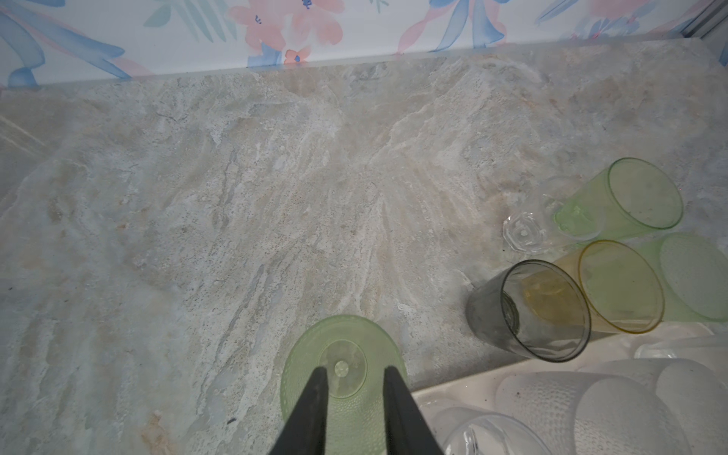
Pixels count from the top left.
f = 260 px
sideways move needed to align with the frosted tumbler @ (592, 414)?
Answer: Close to 14.7 centimeters right.
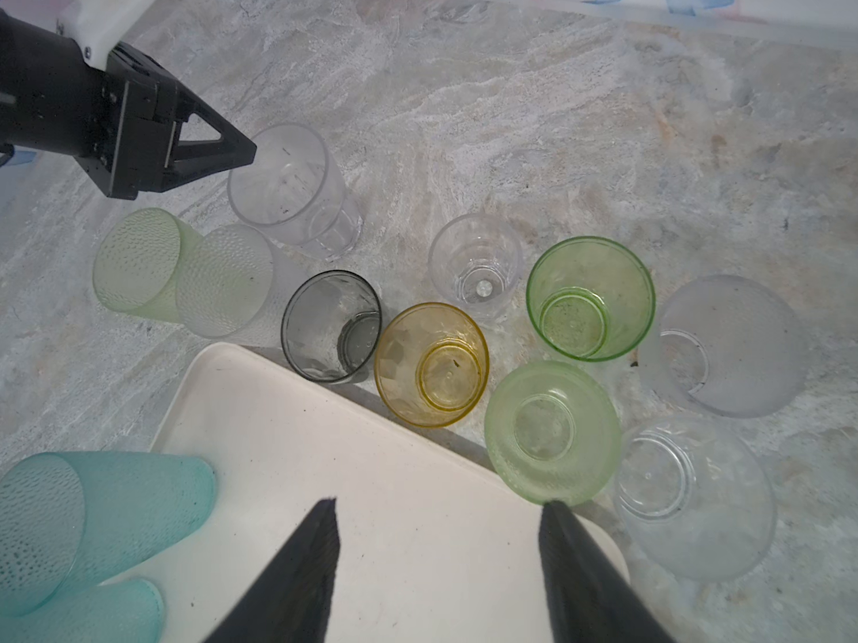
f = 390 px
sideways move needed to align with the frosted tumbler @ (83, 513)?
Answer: Close to 19.9 centimeters left.
